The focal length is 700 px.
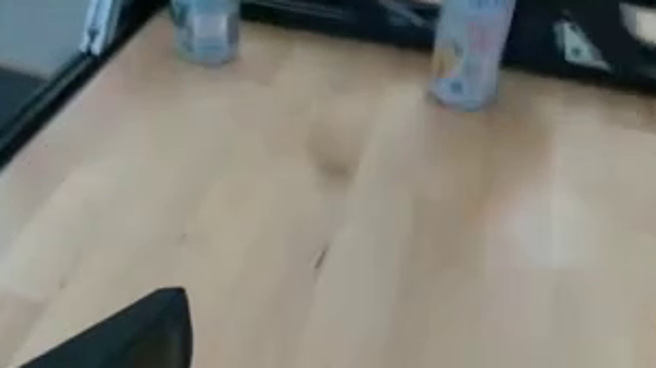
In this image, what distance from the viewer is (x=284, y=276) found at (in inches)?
17.02

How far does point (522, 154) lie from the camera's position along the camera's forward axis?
54.8 cm

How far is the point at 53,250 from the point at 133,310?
367 mm

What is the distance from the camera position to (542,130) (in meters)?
0.575

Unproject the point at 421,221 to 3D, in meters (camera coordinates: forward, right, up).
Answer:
(0.478, 0.064, -0.026)

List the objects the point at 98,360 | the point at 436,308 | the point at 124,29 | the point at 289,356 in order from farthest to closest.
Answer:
the point at 124,29 → the point at 436,308 → the point at 289,356 → the point at 98,360

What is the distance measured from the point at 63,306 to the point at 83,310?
11 millimetres

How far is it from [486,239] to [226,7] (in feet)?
0.949

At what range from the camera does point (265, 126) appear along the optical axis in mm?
552

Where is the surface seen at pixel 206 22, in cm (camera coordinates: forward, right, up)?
(59.0, -9.9, 13.3)

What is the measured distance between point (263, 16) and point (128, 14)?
0.404 feet

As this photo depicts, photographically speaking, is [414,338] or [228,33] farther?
[228,33]

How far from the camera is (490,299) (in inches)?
16.81

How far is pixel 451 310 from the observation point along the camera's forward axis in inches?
16.48

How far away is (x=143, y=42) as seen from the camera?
2.105 feet

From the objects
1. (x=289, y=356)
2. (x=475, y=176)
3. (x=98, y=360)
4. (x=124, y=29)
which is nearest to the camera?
(x=98, y=360)

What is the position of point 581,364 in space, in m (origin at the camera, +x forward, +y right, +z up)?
(0.393, 0.145, -0.103)

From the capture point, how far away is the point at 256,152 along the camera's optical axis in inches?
20.74

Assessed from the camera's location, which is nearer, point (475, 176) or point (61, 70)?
point (475, 176)

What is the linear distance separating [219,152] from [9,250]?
158 mm

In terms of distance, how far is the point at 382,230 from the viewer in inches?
18.49

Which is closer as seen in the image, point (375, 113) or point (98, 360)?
point (98, 360)

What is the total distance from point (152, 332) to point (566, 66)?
61.2 centimetres
